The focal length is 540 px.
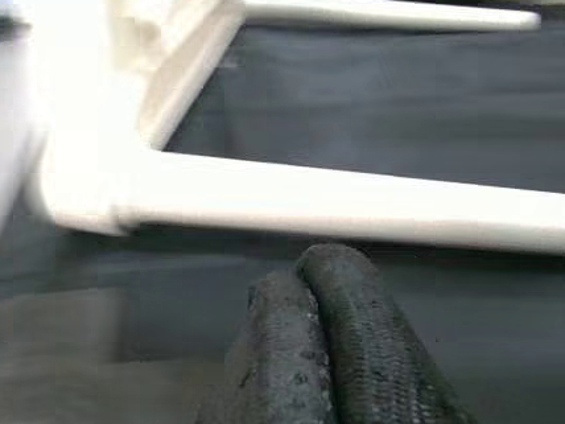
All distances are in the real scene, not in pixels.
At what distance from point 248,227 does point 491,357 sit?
13.9cm

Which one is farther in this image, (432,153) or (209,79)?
(209,79)

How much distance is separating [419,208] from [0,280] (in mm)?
219

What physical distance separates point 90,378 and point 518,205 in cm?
22.3

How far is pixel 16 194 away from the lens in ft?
1.102

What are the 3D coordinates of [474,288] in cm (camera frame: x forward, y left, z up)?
(26.6, -9.4, -3.8)

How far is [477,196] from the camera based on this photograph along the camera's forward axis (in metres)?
0.285

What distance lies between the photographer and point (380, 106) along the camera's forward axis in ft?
1.596

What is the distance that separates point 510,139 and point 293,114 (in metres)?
0.175

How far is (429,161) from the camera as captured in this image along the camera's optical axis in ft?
1.287

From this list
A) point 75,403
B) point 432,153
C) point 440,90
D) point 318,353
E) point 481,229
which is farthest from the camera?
point 440,90

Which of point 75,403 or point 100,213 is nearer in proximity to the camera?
point 75,403

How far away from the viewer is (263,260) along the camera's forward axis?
0.931ft

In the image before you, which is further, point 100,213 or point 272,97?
point 272,97

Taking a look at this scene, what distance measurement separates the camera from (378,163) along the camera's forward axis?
389mm

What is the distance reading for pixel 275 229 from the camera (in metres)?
0.297

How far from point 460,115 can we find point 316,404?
0.448m

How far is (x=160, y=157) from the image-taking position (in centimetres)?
30.1

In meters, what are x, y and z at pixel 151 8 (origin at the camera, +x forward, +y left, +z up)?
(0.326, 0.078, 0.121)

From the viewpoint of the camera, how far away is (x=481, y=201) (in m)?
0.284

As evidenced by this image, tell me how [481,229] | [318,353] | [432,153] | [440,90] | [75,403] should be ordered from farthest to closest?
[440,90] > [432,153] > [481,229] > [75,403] > [318,353]

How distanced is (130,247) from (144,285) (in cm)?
3.4

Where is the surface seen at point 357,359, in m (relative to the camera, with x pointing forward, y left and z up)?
(0.064, -0.009, -0.018)
